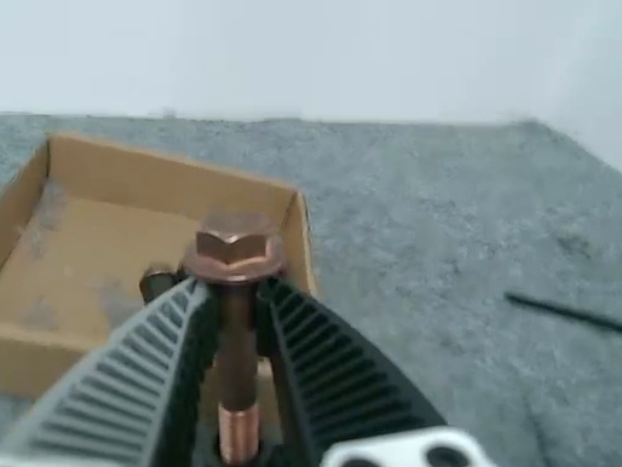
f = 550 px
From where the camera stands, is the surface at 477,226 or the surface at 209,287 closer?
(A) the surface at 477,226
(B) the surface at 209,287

B

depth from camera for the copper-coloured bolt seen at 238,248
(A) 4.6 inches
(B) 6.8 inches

A

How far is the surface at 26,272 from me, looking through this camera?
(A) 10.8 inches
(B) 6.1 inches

A

